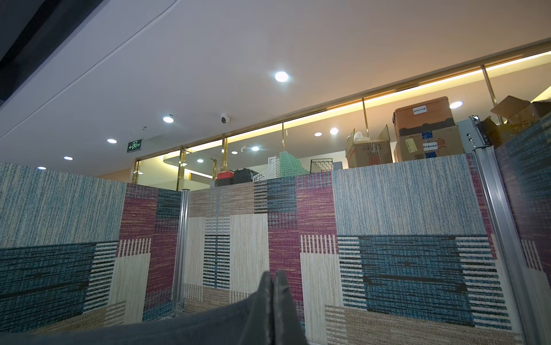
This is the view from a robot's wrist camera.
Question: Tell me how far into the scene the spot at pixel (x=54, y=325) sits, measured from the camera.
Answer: 60 centimeters

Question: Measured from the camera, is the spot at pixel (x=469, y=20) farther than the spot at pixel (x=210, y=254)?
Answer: yes

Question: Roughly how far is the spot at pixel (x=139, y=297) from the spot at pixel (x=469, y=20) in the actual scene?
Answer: 253 centimeters

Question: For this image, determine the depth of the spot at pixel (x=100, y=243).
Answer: 72 centimeters

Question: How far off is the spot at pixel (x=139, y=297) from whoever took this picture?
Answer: 82 centimeters

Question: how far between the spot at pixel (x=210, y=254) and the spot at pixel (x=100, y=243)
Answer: 42 centimeters

